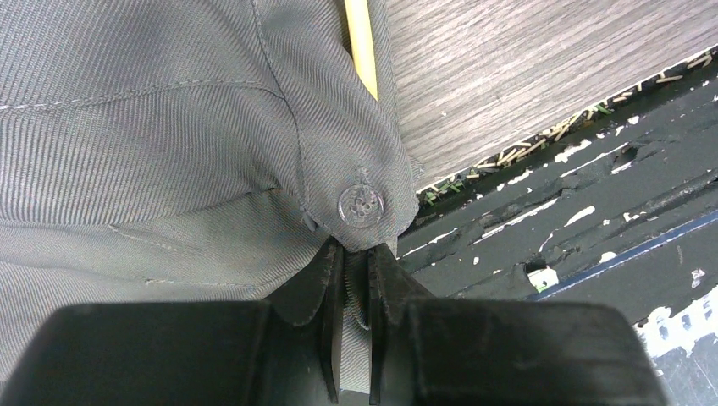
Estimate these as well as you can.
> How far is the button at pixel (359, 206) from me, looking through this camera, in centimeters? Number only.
13.1
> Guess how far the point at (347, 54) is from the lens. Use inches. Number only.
5.0
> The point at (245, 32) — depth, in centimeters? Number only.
12.5
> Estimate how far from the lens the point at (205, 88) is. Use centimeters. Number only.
12.8
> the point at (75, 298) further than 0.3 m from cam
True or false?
False
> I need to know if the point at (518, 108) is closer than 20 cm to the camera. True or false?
True
